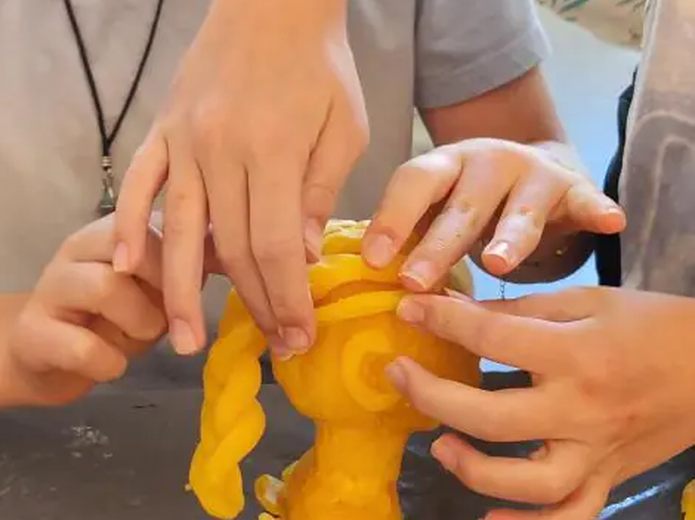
depth reading for the twisted clay rope at (228, 414)	70.9 centimeters
sensor-to-yellow clay sculpture at (340, 411) distance	70.4 centimeters
the surface at (280, 73) or the surface at (176, 488) in front	The surface at (280, 73)
the yellow clay sculpture at (340, 411) to the twisted clay rope at (228, 414) dist	4.7 centimeters
the surface at (499, 178) distance from lens	70.9 centimeters
Distance (the surface at (327, 460), the surface at (176, 488))	10.1 centimeters
Euclidean the surface at (280, 73)–the surface at (499, 178)	11.4 centimeters
distance camera to the surface at (327, 460)	73.1 centimeters
